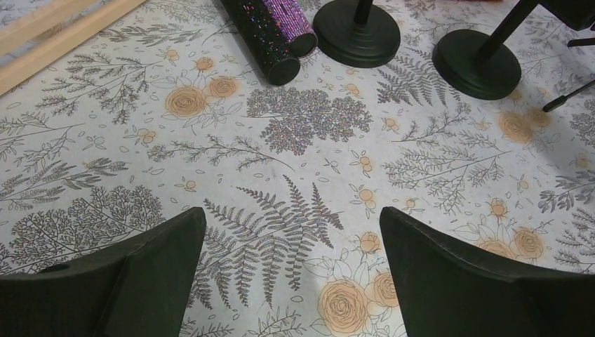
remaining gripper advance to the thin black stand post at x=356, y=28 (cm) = 28.2
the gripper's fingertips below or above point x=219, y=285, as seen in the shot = above
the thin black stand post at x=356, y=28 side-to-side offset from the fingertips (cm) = right: 7.0
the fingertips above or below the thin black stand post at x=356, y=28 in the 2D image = below
